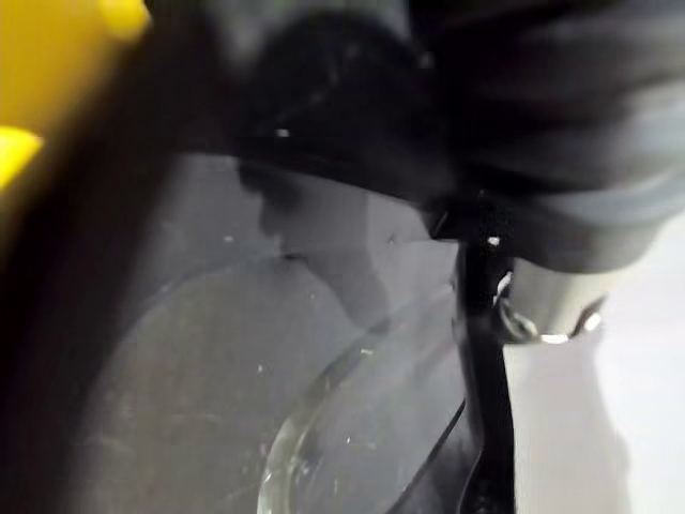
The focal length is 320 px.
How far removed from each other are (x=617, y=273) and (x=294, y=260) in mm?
201

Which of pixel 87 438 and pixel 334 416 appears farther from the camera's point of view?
pixel 334 416

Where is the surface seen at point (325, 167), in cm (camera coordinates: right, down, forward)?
(-0.8, -3.1, 10.2)

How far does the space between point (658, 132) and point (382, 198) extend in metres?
0.08

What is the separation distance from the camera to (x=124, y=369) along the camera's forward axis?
0.07m

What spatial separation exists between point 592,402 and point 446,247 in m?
0.52

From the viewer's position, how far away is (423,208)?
13.9 centimetres

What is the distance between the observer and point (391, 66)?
0.09 m

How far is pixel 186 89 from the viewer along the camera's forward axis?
0.225ft

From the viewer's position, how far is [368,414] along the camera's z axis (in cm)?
13.9

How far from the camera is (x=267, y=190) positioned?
0.09m

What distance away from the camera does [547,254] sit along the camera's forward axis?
0.14 metres

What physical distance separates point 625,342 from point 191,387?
25.76 inches

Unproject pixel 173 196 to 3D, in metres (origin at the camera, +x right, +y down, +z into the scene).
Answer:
(-0.041, -0.016, 0.074)

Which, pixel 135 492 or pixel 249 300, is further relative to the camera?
pixel 249 300

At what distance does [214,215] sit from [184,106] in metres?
0.03

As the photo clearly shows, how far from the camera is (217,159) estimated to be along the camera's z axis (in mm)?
80

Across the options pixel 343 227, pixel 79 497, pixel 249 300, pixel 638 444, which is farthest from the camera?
pixel 638 444

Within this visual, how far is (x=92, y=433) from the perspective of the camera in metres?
0.06

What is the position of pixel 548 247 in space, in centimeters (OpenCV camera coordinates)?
(8.2, -0.8, 13.5)

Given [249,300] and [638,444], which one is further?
[638,444]

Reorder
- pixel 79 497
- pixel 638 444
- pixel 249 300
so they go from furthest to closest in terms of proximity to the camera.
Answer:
pixel 638 444 → pixel 249 300 → pixel 79 497

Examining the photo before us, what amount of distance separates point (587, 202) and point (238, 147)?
116 millimetres
